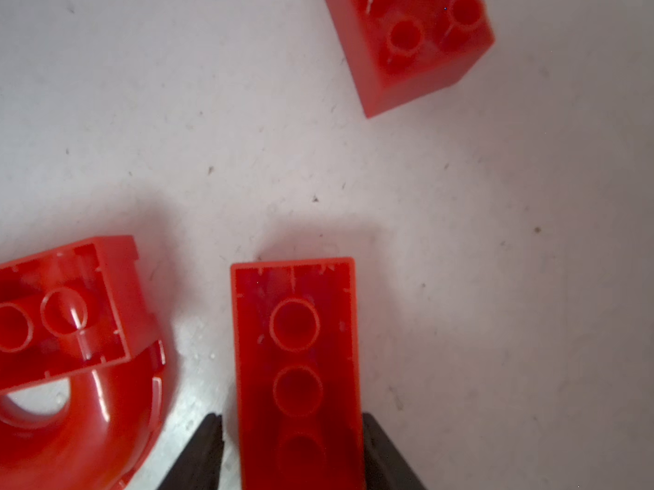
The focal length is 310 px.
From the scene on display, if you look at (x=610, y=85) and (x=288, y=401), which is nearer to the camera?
(x=288, y=401)

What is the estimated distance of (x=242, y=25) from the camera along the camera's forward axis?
10.2 centimetres

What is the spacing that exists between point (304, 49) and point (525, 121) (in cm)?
7.5

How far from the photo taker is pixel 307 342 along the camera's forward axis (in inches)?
3.13

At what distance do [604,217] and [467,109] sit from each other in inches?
2.12

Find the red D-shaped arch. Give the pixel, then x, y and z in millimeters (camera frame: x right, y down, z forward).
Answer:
[15,410], at (-108, 53, 92)

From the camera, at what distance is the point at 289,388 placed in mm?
81

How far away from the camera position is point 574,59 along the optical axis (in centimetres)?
11.3

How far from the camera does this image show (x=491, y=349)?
10.8 cm

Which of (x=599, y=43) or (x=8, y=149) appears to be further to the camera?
(x=599, y=43)

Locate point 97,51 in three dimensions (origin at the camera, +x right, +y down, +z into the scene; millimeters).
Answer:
(-78, -61, 98)

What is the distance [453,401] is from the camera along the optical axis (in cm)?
10.7

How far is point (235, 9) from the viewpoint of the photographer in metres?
0.102

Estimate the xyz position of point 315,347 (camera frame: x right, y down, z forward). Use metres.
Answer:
(-0.004, 0.026, 0.083)

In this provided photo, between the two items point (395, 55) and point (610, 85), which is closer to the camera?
point (395, 55)

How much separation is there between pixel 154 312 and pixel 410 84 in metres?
0.105

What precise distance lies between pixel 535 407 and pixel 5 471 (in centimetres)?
16.8

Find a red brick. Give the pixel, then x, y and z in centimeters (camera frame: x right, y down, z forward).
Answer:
[295,342], at (-0.9, 2.4, 8.0)

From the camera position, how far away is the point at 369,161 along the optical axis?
0.346 feet
